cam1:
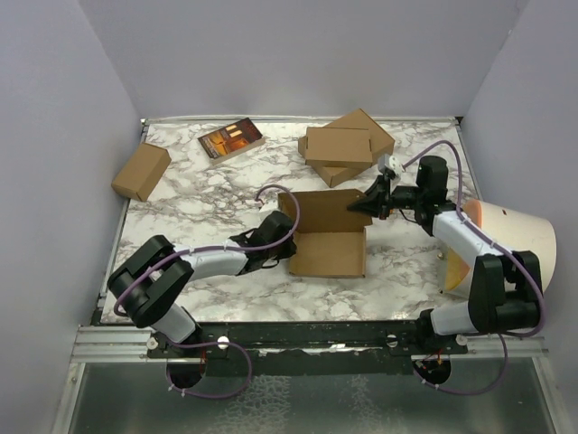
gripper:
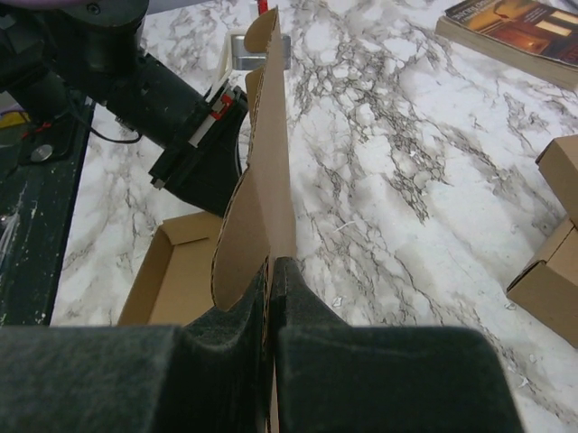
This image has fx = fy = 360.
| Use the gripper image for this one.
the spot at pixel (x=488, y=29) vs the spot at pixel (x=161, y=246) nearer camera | the spot at pixel (x=161, y=246) |
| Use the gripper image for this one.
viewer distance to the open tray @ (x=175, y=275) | 330 millimetres |
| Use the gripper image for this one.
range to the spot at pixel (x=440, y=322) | 295 millimetres |
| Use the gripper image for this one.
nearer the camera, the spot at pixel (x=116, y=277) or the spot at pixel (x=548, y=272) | the spot at pixel (x=548, y=272) |
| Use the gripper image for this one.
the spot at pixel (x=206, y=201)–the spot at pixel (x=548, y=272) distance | 275 millimetres |
